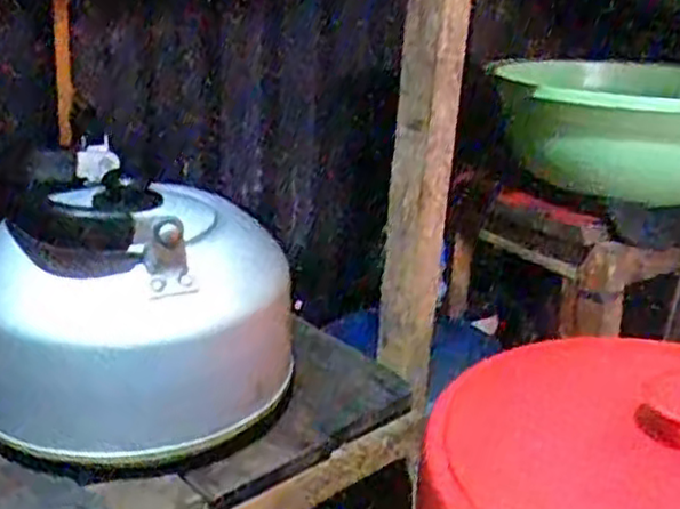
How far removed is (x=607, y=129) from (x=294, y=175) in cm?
35.0

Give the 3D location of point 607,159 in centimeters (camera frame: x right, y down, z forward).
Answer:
(28.0, -10.0, 86.4)

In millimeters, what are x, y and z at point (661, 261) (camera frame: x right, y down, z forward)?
(354, 8, 909)

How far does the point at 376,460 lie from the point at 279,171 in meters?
0.258

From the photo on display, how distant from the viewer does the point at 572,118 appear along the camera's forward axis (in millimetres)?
854

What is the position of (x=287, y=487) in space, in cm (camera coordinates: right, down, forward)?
(-3.6, 16.1, 57.7)

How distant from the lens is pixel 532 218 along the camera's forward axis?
951mm

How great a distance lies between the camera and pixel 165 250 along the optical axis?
1.666 feet

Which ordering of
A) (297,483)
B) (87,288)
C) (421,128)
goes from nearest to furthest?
(87,288) < (297,483) < (421,128)

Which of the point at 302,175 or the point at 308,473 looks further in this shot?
the point at 302,175

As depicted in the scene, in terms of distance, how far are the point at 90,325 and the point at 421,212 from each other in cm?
29.8

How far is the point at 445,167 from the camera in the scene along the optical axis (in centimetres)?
69.0

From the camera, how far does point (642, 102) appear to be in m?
0.810

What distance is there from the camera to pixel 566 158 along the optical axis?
0.875m

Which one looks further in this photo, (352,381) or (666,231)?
(666,231)

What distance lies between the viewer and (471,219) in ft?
3.184

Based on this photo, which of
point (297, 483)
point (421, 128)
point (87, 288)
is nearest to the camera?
point (87, 288)

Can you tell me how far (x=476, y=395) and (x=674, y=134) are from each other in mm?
392

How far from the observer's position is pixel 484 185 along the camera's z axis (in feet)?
3.091

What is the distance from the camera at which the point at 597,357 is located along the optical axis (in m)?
0.671

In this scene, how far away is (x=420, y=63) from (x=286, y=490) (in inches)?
13.34

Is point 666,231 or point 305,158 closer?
point 305,158

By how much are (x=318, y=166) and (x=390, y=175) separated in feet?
0.202
